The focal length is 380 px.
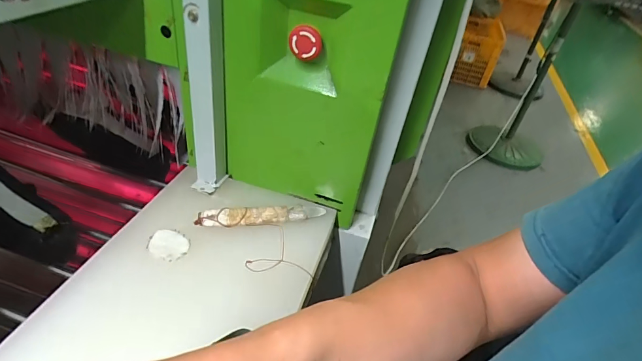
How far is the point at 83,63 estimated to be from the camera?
543 millimetres

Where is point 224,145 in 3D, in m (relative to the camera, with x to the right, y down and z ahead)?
(-0.139, -0.050, 0.543)

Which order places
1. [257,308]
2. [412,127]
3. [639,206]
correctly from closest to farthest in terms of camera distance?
[639,206] < [257,308] < [412,127]

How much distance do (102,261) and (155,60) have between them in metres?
0.254

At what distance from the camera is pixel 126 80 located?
545mm

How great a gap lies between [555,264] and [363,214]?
12.17 inches

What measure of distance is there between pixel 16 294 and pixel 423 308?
0.695 m

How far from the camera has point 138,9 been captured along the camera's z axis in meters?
0.446

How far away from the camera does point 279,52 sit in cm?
56.7

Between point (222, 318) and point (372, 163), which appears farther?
point (372, 163)

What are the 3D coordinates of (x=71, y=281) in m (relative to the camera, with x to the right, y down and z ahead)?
(-0.258, 0.104, 0.390)

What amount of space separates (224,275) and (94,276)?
13.4cm

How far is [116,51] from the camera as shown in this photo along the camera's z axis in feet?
1.645

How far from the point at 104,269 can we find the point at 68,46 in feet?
1.105

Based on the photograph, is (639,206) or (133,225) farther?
(133,225)

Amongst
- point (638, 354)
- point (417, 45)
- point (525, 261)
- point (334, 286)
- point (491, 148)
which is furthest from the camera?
point (491, 148)

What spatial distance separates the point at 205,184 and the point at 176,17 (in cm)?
21.5

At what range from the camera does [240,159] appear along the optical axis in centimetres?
56.6

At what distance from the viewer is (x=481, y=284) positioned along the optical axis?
0.334 metres

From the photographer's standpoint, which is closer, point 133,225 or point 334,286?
point 133,225

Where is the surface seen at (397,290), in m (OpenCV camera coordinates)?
(0.063, 0.090, 0.309)

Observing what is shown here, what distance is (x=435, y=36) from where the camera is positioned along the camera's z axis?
421mm

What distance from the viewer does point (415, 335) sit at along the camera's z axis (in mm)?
291
